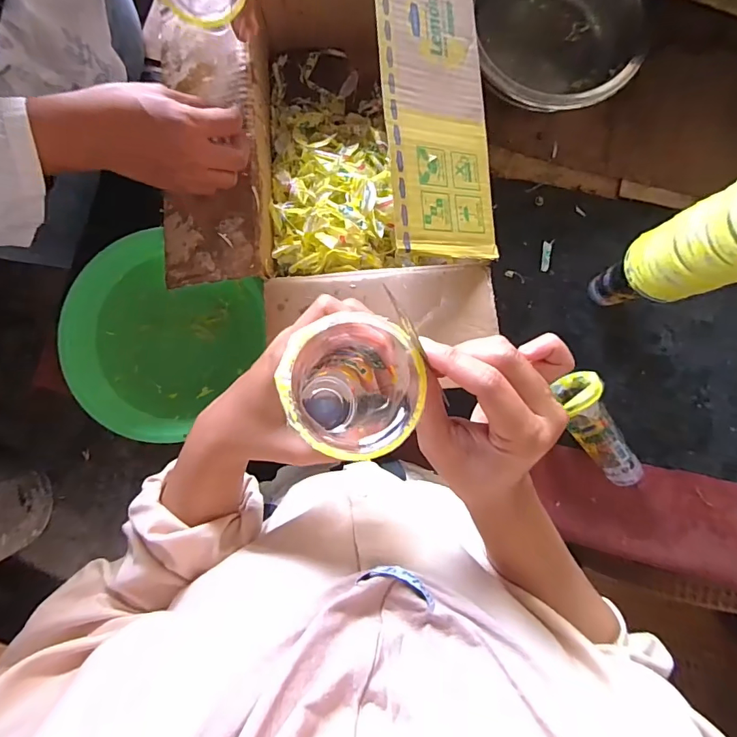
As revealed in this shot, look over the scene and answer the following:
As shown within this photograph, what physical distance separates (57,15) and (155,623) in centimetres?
49.0

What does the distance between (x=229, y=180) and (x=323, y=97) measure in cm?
27.1

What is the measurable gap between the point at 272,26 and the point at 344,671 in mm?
632

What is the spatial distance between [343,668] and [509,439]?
5.15 inches

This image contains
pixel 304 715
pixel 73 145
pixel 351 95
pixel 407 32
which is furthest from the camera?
pixel 351 95

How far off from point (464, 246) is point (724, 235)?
0.198m

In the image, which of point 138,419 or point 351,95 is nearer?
point 138,419

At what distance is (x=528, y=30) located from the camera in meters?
0.581

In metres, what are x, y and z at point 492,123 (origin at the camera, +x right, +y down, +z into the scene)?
(0.164, -0.331, 0.578)

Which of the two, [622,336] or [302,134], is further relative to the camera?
[622,336]

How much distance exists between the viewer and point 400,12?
1.307 ft

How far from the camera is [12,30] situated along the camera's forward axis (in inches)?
12.81

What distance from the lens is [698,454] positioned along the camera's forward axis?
59.2cm

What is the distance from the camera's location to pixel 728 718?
39.21 inches

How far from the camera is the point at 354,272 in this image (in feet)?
1.473

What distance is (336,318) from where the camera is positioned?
0.231 meters

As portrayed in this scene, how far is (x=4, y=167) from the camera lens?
298 millimetres

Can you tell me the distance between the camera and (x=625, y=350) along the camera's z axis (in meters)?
0.588

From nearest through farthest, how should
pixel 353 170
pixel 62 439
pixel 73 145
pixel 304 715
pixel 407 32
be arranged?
pixel 304 715, pixel 73 145, pixel 407 32, pixel 353 170, pixel 62 439

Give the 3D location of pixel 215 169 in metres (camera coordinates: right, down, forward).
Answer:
(-0.130, -0.170, 0.355)

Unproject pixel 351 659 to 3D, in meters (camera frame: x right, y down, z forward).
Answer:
(-0.009, 0.135, 0.226)

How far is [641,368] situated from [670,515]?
7.03 inches

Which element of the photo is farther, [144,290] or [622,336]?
[622,336]
